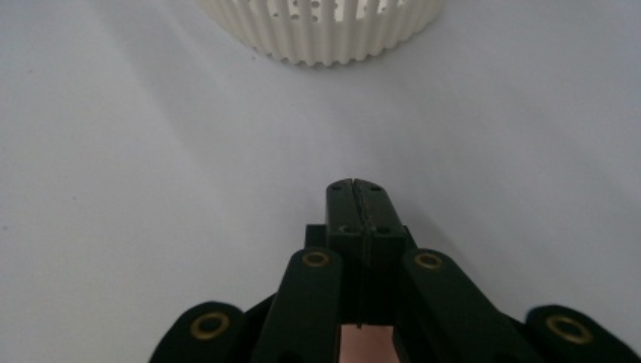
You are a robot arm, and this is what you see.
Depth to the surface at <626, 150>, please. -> Approximately 0.136 m
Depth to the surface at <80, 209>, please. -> Approximately 0.136 m
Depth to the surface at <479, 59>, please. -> Approximately 0.149 m
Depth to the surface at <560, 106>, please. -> Approximately 0.142 m
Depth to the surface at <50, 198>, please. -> Approximately 0.137 m
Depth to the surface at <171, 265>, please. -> Approximately 0.128 m
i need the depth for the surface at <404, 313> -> Approximately 0.070 m
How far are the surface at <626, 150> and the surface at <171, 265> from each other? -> Approximately 0.191 m
